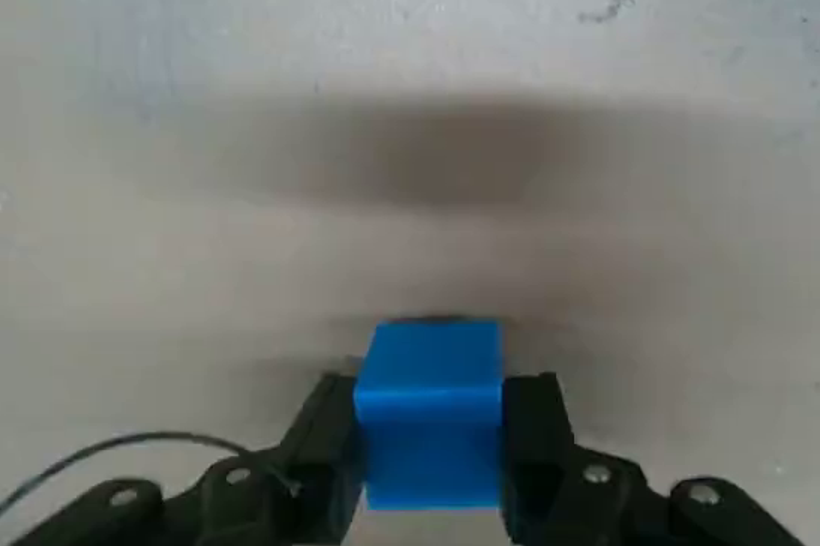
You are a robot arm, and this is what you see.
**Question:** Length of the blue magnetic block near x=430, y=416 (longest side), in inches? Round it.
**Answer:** Around 2 inches

